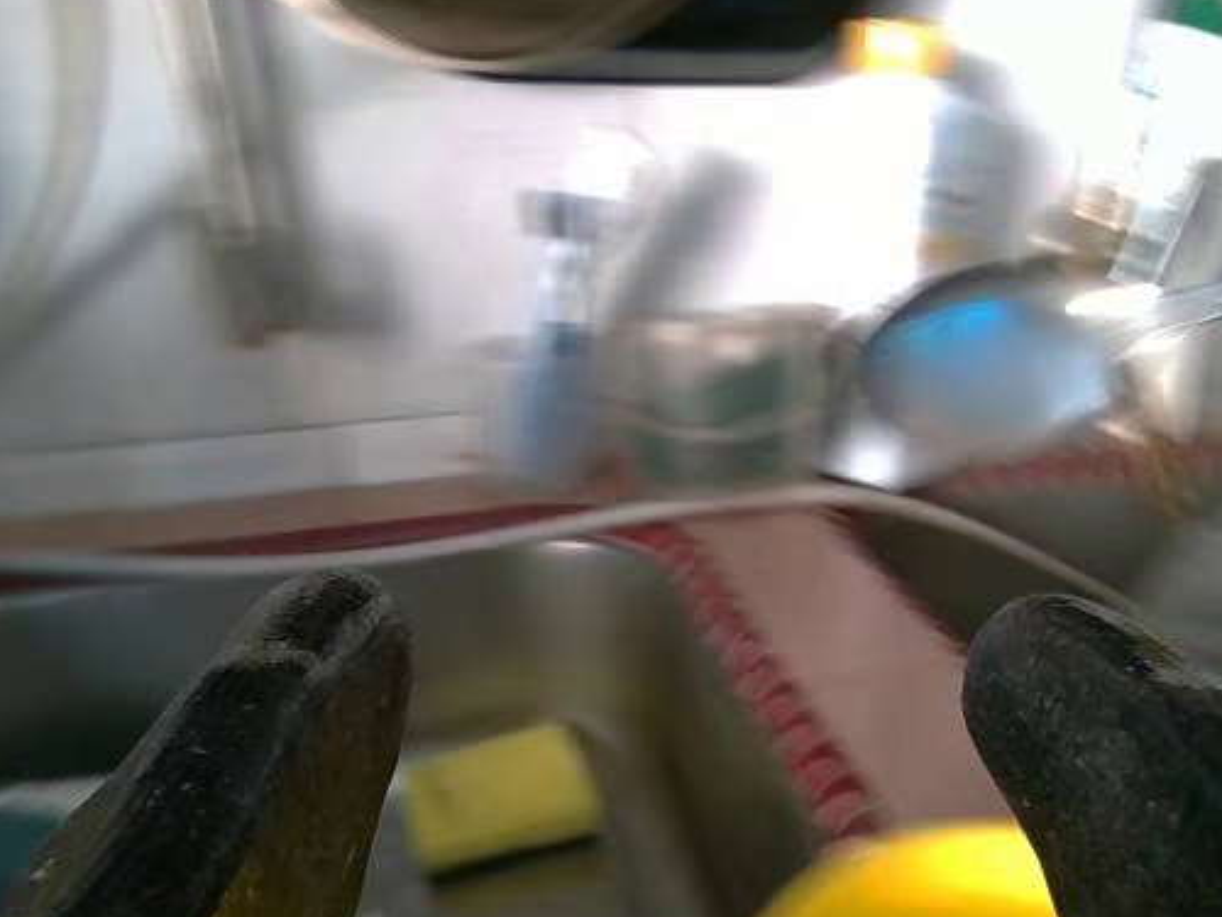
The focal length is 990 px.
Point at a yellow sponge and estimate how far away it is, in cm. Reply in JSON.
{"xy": [499, 788], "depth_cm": 51.7}
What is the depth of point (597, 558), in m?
0.507
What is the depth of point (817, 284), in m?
0.519
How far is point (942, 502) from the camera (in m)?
0.546
